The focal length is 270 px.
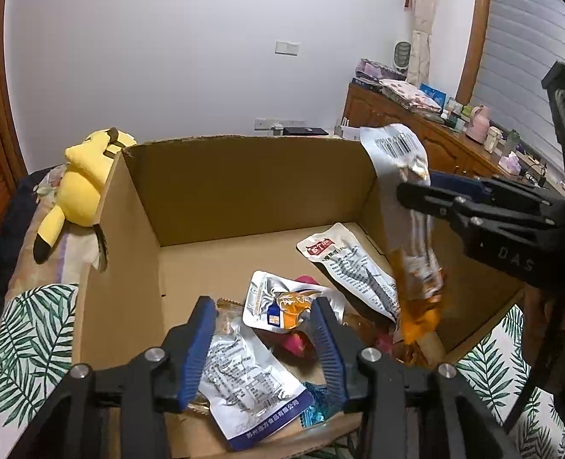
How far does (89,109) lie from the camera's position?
4.112 ft

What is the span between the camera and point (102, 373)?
0.06 metres

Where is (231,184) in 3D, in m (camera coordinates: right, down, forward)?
(-0.052, -0.046, 0.262)

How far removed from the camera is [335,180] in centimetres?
30.9

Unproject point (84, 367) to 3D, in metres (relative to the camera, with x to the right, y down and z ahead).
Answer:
(-0.061, 0.044, 0.057)

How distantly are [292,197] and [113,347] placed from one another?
0.24 m

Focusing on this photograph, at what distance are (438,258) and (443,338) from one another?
0.09m

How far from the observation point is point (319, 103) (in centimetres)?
195.3

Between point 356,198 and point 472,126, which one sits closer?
point 356,198

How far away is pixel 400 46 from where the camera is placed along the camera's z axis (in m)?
1.68

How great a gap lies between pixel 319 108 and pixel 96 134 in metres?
1.75

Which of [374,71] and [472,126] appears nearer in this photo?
[472,126]

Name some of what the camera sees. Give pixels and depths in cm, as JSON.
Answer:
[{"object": "red label", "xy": [320, 246], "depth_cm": 31.6}, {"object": "yellow plush toy", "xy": [84, 179], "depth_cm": 53.2}, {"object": "cardboard box", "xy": [232, 192], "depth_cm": 26.9}, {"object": "pink wrapper", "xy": [297, 344], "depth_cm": 19.1}]

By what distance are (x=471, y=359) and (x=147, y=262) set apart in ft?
1.21

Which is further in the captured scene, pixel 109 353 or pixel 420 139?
pixel 420 139

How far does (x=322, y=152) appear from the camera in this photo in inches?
10.95

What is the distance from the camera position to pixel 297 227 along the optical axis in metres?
0.34

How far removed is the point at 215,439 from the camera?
14.5 centimetres
